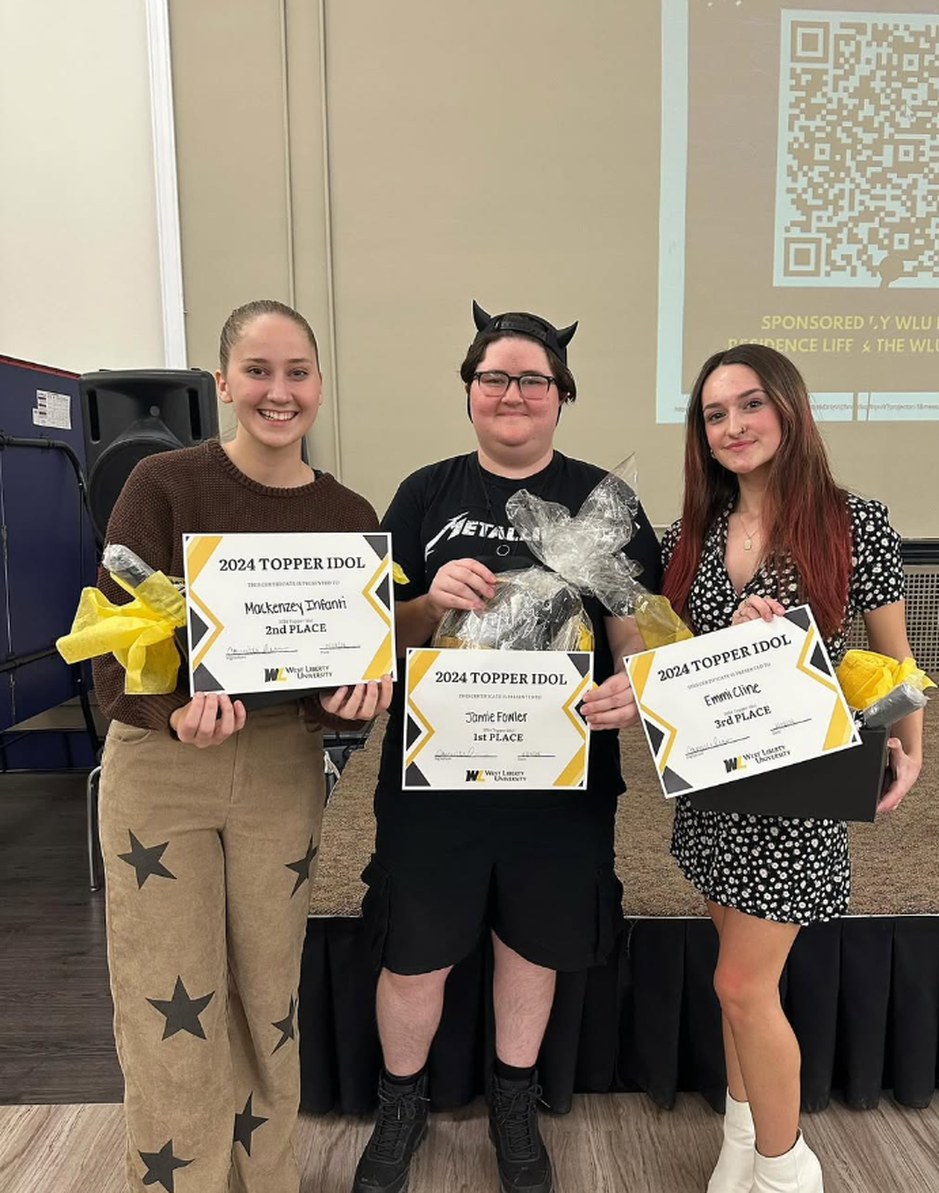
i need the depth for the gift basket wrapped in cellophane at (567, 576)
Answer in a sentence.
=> The gift basket wrapped in cellophane at (567, 576) sits about 1.54 m away.
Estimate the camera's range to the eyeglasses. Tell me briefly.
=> 1.59 m, roughly.
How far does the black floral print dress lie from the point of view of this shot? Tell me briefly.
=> 1.54 m from the camera.
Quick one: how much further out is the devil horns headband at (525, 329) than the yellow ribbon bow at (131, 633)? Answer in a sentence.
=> Depth difference is 0.32 m.
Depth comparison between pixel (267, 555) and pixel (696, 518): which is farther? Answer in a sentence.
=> Pixel (696, 518) is the more distant one.
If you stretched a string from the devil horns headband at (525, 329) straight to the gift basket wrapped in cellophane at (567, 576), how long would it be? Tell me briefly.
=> Estimated: 0.42 m.
